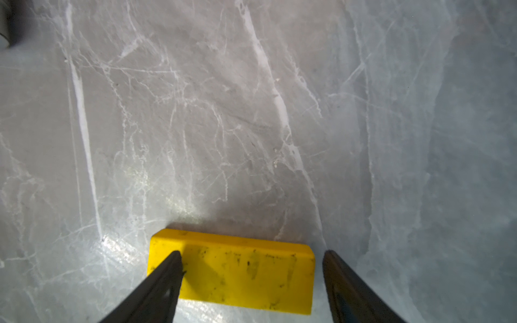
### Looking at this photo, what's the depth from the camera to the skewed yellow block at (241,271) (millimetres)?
97 mm

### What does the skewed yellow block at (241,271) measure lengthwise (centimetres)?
9 cm

